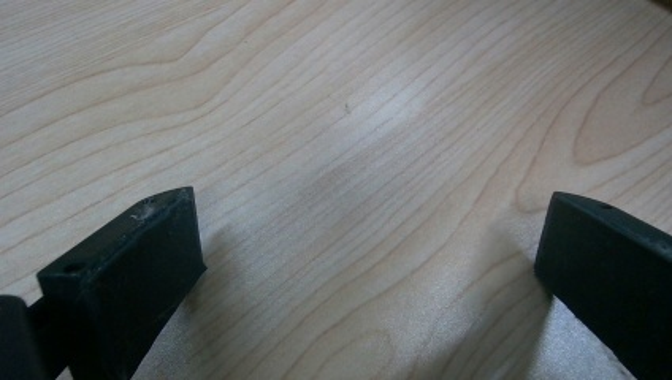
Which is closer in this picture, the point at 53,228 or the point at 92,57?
the point at 53,228

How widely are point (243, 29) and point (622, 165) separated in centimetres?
14.2

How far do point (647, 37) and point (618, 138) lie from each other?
54 millimetres

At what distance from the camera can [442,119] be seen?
0.382ft

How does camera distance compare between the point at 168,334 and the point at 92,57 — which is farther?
the point at 92,57

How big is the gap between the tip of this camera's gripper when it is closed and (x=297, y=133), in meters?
0.034

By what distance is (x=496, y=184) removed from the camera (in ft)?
0.348

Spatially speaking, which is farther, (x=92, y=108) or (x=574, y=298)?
(x=92, y=108)

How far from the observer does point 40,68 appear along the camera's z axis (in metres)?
0.125

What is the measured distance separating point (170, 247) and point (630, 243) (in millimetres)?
89

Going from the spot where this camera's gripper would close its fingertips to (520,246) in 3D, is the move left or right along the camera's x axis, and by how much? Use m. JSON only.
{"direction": "right", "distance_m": 0.043}

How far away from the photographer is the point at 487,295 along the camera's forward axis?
0.302 ft

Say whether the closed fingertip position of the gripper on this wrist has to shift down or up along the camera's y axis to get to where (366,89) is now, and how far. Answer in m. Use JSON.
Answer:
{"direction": "up", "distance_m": 0.043}

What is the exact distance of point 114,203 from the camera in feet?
0.338

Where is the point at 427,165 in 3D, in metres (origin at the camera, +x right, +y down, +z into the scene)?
(0.029, -0.008, 0.109)

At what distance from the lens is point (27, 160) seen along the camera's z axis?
0.357ft

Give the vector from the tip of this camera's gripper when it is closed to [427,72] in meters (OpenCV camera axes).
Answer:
(0.024, -0.051, 0.012)

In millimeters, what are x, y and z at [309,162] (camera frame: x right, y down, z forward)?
(-8, -9, 109)

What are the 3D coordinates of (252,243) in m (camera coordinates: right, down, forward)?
(-0.024, 0.015, 0.098)

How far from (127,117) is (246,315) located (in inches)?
3.11

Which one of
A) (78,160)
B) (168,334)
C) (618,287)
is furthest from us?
(78,160)

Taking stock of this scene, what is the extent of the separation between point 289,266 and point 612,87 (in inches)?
5.10

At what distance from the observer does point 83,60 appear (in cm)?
12.7

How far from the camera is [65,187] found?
0.105 m

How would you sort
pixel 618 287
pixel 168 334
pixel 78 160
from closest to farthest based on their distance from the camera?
pixel 618 287, pixel 168 334, pixel 78 160

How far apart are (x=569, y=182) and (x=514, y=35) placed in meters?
0.064

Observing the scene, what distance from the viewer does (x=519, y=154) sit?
0.364 feet
